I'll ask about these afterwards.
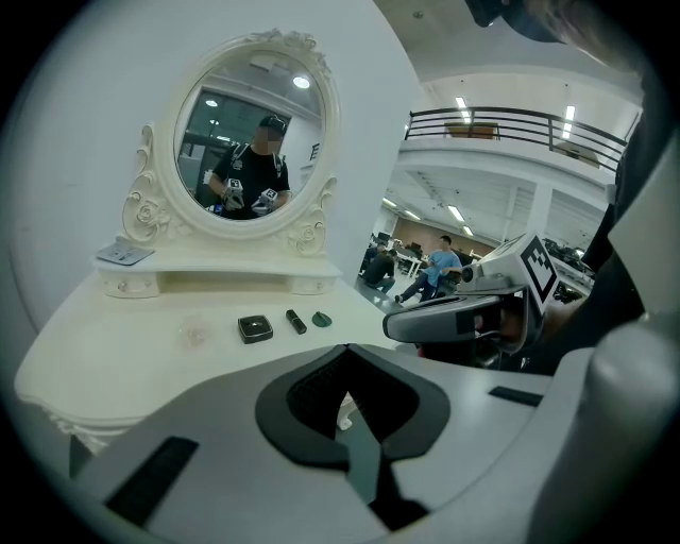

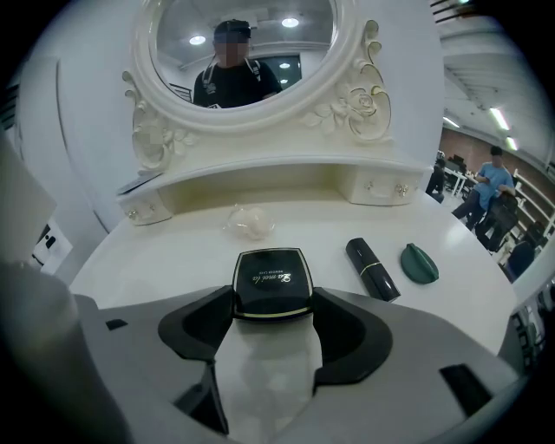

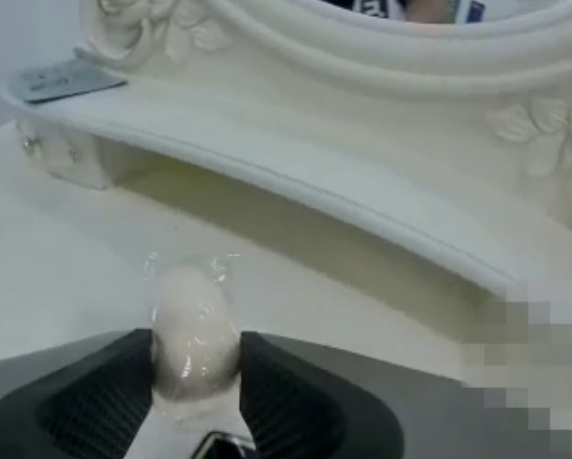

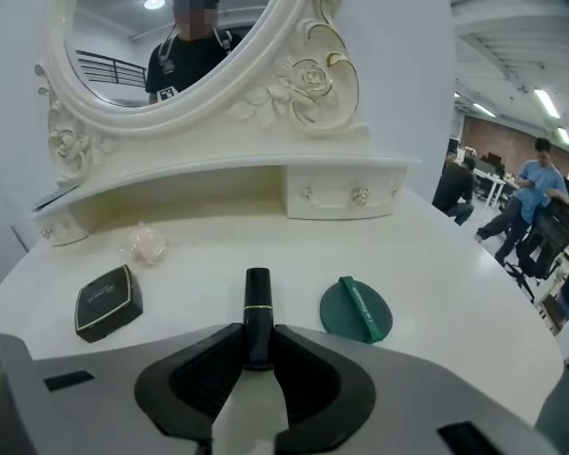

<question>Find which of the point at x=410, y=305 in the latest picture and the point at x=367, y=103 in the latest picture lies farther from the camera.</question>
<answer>The point at x=367, y=103 in the latest picture</answer>
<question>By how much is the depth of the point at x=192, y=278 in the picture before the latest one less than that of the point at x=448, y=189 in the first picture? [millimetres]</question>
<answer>2844 millimetres</answer>
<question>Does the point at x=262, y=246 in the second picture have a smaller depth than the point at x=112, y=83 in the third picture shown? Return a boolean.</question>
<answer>True</answer>
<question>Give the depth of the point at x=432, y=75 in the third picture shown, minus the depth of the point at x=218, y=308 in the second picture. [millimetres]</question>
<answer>118 millimetres</answer>
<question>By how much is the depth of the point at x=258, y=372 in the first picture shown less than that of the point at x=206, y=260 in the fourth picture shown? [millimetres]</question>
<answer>104 millimetres</answer>
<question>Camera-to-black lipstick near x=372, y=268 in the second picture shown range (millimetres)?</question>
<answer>104 millimetres</answer>
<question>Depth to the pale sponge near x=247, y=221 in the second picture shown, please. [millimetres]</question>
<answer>164 millimetres</answer>
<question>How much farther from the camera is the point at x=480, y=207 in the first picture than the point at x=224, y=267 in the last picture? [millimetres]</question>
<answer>2804 millimetres</answer>
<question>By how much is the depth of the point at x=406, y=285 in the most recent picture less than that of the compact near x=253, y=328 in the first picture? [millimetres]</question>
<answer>161 millimetres</answer>
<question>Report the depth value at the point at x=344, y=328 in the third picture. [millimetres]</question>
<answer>208 millimetres</answer>
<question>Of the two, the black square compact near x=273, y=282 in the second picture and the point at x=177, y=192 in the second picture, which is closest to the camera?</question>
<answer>The black square compact near x=273, y=282 in the second picture</answer>
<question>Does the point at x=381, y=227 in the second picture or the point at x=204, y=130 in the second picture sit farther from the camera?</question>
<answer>The point at x=204, y=130 in the second picture</answer>
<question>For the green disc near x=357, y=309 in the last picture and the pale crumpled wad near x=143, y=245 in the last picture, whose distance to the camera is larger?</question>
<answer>The pale crumpled wad</answer>
